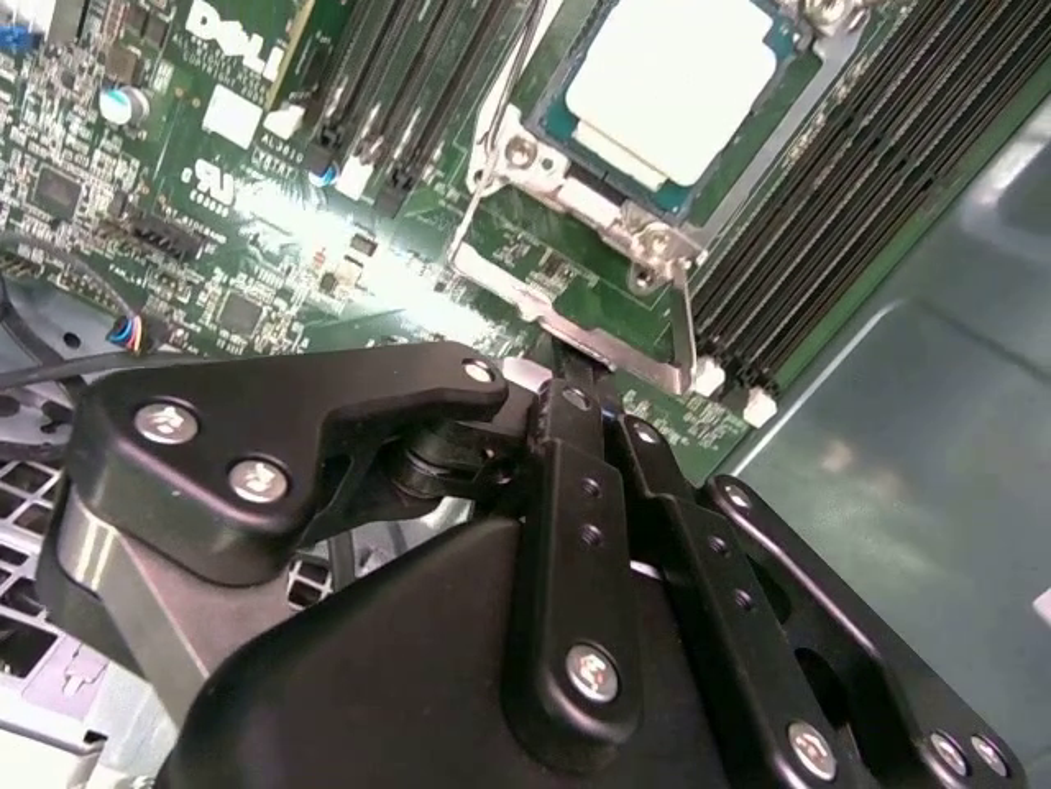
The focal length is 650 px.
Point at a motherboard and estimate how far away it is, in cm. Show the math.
Location: (421, 155)
Edge pixels: (46, 239), (913, 239)
Span in the image = 913 - 46 = 867 px
Real span ≈ 26.0 cm
Depth = focal length · real span / span in the image = 650 · 26.0 / 867 = 19.5 cm
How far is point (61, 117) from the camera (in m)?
0.177
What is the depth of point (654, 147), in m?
0.174
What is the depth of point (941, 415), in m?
0.161
